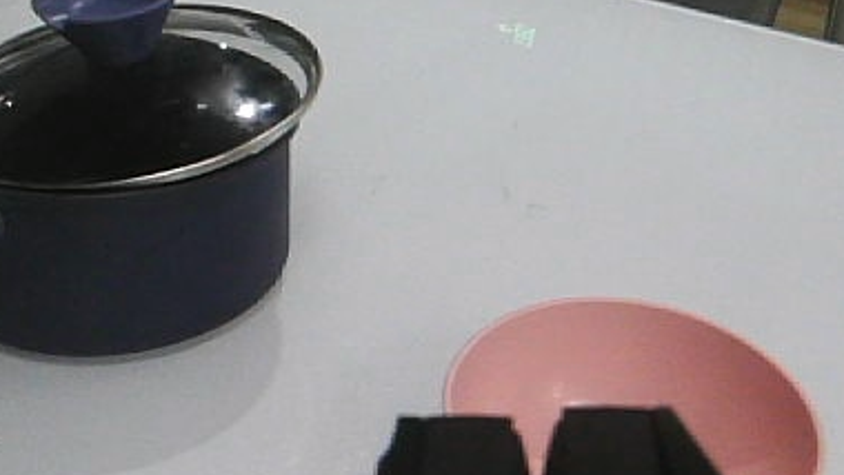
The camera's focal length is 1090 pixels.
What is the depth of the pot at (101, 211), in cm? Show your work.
Physical size ≈ 15.0 cm
Edge pixels: (5, 342), (134, 11)
Size in pixels = √((134 − 5)² + (342 − 11)²) = 355 px
Depth = focal length × physical size / size in pixels = 1090 × 15.0 / 355 = 46.1 cm
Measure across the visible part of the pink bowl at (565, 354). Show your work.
Physical size ≈ 13.5 cm
Edge pixels: (452, 367), (820, 438)
Size in pixels = √((820 − 452)² + (438 − 367)²) = 375 px
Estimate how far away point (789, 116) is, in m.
0.773
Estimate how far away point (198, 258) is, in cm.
46.8
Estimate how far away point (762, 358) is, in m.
0.433
